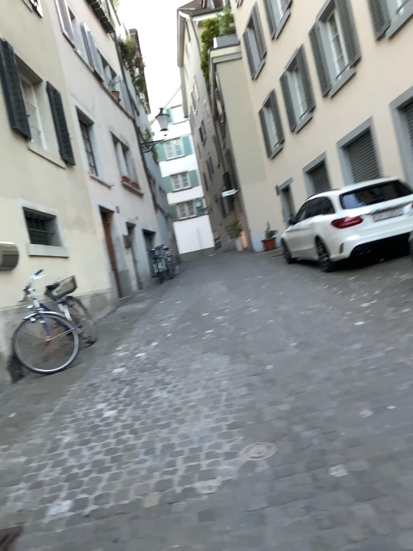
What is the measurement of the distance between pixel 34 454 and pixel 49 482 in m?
0.47

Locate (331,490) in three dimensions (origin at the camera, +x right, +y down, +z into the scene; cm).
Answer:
(54, 95, 198)

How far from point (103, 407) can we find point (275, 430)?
1.52 meters

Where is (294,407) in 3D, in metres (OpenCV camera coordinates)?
(0.56, 0.86, 2.87)

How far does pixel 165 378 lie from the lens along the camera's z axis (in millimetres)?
3938

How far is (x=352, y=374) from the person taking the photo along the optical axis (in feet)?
10.4

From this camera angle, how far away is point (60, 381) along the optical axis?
449 cm

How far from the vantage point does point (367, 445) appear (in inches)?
88.9

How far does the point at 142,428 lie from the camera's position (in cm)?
301

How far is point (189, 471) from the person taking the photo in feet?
7.78

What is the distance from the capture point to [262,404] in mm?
3006

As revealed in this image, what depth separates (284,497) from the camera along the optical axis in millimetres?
2012

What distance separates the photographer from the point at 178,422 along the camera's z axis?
9.83 feet

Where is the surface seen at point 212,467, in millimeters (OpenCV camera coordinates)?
(38, 1016, 2363)

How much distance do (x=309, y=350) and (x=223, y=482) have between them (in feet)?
6.12
